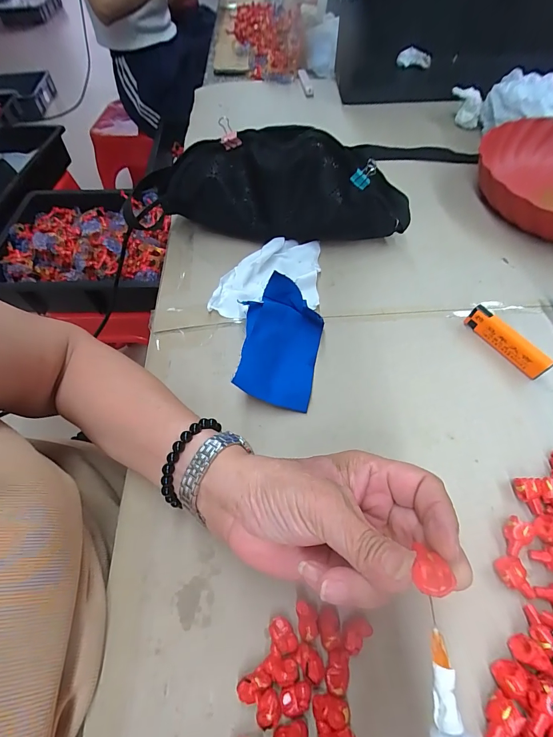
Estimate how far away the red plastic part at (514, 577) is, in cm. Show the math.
Opposite edges: (503, 555), (528, 599)
True span ≈ 3.3 cm
Span in pixels = √((528 - 503)² + (599 - 555)²) = 51 px
Focal length ≈ 350 px
Distance = focal length · true span / span in pixels = 350 · 3.3 / 51 = 22.6 cm
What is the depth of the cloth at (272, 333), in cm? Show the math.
Opposite edges: (290, 279), (266, 404)
True span ≈ 11.6 cm
Span in pixels = √((290 - 266)² + (404 - 279)²) = 127 px
Distance = focal length · true span / span in pixels = 350 · 11.6 / 127 = 32.0 cm
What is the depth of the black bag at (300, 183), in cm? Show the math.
Opposite edges: (173, 162), (476, 162)
True span ≈ 34.8 cm
Span in pixels = 476 - 173 = 303 px
Distance = focal length · true span / span in pixels = 350 · 34.8 / 303 = 40.2 cm
